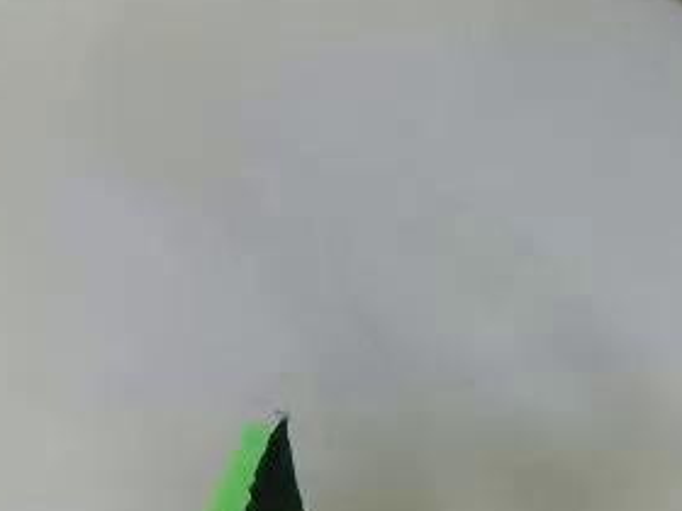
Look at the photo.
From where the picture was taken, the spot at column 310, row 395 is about 0.253 metres away.
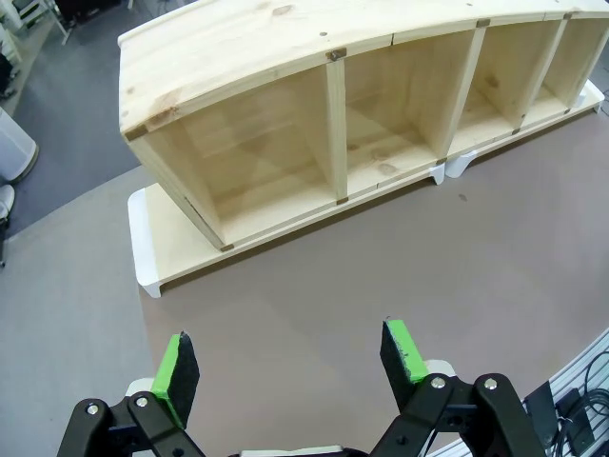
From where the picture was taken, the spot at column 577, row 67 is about 0.477 metres away.
